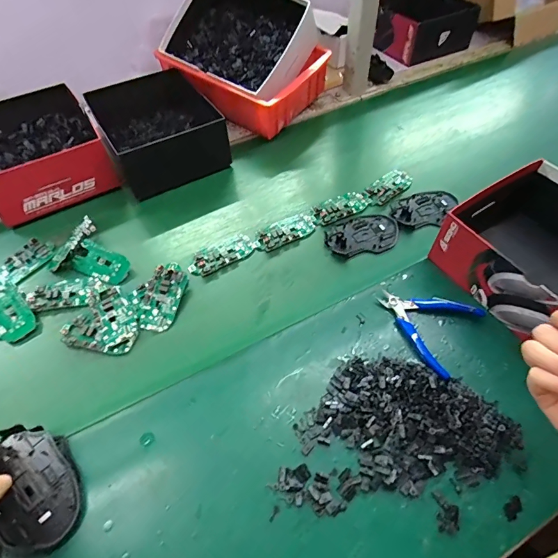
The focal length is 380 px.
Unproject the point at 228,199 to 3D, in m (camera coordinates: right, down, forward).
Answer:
(-0.104, -0.163, 0.786)

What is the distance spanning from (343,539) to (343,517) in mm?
17

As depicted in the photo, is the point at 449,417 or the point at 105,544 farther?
the point at 449,417

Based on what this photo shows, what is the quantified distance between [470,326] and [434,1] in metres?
0.769

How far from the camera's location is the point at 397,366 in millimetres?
447

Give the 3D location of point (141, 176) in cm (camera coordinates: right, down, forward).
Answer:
(-21.3, -15.9, 58.9)

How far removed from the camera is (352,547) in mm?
354

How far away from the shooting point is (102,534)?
36.0cm

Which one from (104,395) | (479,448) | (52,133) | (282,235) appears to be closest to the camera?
(479,448)

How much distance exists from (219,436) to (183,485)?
0.188 feet

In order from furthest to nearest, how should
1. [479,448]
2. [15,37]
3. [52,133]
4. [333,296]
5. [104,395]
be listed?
[15,37]
[52,133]
[333,296]
[104,395]
[479,448]

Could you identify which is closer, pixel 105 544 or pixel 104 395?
pixel 105 544

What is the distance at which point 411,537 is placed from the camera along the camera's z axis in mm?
360

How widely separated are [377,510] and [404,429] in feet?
0.270

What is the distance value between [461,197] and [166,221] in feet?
2.359

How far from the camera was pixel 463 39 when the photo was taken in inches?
34.24

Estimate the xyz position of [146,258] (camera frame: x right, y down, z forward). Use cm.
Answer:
(-19.6, -3.0, 56.5)

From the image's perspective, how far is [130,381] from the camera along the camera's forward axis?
0.451m

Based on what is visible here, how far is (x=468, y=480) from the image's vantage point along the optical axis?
0.384 metres

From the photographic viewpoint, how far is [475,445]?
396 mm

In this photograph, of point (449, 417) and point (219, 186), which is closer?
point (449, 417)

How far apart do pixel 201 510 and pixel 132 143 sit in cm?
64.2

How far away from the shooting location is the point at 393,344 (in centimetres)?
47.2
